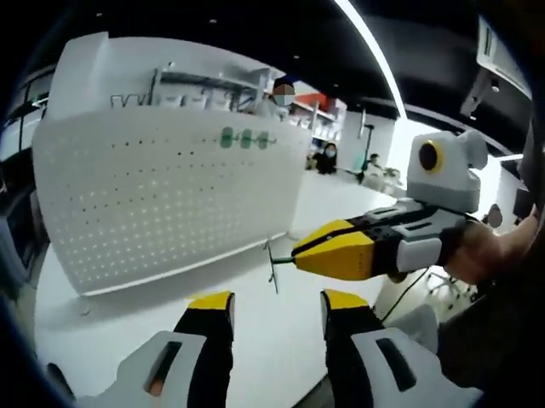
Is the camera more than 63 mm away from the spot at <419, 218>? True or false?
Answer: true
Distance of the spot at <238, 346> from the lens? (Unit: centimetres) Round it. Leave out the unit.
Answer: 25
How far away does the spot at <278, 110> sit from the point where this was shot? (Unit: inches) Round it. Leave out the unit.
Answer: 64
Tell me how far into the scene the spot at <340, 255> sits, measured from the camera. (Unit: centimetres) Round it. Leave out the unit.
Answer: 10
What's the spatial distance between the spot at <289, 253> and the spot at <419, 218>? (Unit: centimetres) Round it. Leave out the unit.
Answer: 46
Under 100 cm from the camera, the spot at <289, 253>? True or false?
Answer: true
